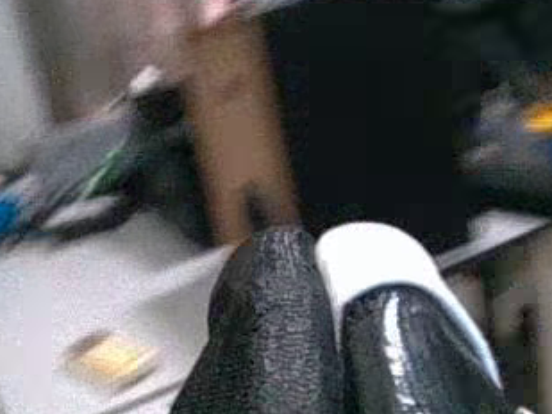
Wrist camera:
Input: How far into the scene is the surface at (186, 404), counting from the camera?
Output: Its depth is about 6.9 cm.
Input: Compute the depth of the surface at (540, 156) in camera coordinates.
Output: Estimated at 103.8 cm.
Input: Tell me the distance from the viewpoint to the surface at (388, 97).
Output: Somewhere near 85.1 cm.
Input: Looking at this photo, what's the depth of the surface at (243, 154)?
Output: Looks like 94.4 cm.
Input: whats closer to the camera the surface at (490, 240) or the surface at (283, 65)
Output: The surface at (283, 65) is nearer.
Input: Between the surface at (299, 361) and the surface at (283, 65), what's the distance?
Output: Straight line: 76.7 cm.
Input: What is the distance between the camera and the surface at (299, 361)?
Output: Depth: 6.7 cm.
